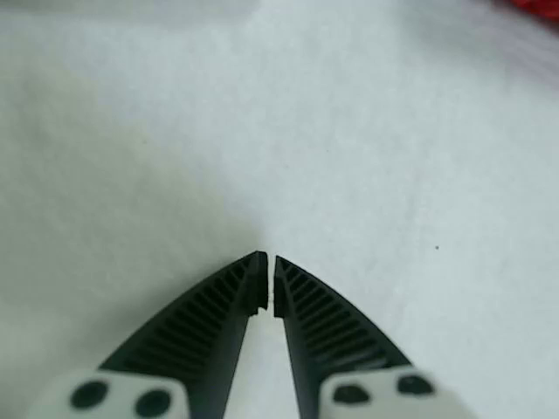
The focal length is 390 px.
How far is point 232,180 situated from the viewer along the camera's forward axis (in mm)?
130

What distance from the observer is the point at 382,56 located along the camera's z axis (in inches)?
5.48

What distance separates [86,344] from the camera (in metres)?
0.121

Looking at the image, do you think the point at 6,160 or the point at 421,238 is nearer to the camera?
the point at 6,160

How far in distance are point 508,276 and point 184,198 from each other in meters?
0.123

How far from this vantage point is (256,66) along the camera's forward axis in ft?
0.428

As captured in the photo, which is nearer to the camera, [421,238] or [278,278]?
[278,278]

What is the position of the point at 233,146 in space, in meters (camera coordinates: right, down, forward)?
(-0.018, -0.021, 0.129)

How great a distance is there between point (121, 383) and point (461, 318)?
0.395ft

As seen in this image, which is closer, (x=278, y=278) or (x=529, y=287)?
(x=278, y=278)

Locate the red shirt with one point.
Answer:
(534,8)

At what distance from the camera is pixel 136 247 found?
0.407ft

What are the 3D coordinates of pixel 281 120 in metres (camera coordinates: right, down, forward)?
(-0.002, -0.030, 0.132)

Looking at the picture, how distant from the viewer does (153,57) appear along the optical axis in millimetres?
124

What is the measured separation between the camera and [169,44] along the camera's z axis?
0.125 meters

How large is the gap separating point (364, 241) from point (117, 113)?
9.1cm

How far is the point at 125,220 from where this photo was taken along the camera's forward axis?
0.405 ft

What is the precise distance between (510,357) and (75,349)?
15.4 cm
